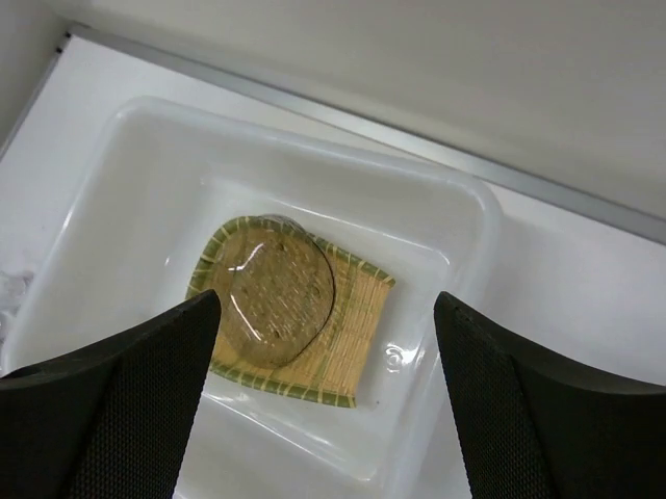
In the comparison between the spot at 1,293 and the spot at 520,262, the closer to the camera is the spot at 520,262.
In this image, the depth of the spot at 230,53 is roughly 49.7 cm.
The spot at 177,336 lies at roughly 11.1 cm from the camera.
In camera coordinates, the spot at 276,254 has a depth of 42.6 cm.
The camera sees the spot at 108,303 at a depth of 45.4 cm.
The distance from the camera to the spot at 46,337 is 40.4 cm.
